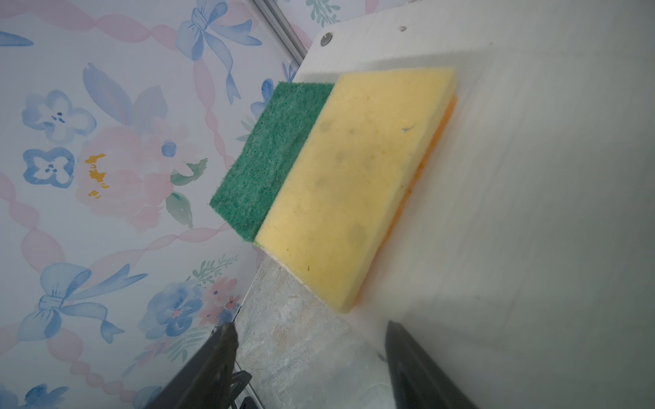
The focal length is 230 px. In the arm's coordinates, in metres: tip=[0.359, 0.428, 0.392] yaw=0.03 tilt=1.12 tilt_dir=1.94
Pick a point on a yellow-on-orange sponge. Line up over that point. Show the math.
Yellow-on-orange sponge: at (354, 184)
Where the gripper would land: (336, 337)
Gap right in the image ≈ 0.027 m
Gap up in the image ≈ 0.061 m
Image right, in the arm's axes = (cos(yaw), sin(yaw)) = (cos(0.03), sin(0.03)) = (1.000, 0.030)
Image up, in the arm's axes = (-sin(yaw), cos(yaw)) = (-0.030, 1.000)
Move = gap right × image right + gap up × image up = 0.027 × (1.000, 0.030) + 0.061 × (-0.030, 1.000) = (0.025, 0.062) m
New position = tip + move = (0.359, 0.428) + (0.025, 0.062) = (0.384, 0.490) m
Distance to move = √(0.025² + 0.062²) = 0.067 m
Lined up to begin with (within 0.02 m)? 0.067 ≥ 0.02, so no
